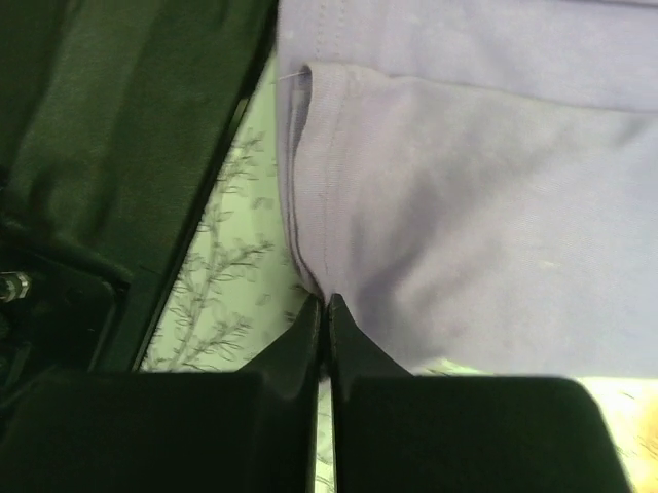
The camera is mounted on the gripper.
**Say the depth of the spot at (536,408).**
32 millimeters

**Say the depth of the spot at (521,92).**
151 millimeters

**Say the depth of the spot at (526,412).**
32 millimeters

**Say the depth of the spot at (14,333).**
149 millimeters

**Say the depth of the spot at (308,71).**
143 millimeters

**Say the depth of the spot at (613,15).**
149 millimeters

